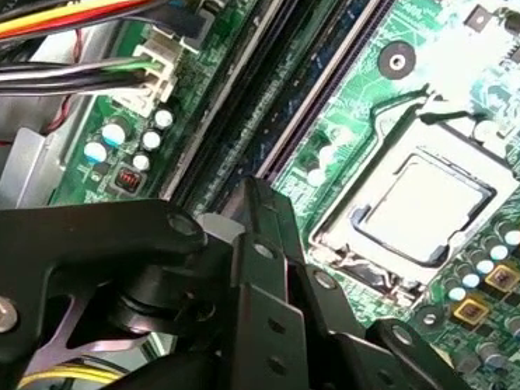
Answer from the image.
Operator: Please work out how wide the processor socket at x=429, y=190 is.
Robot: 6.7 cm
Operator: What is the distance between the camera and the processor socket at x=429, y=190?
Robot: 19.4 cm
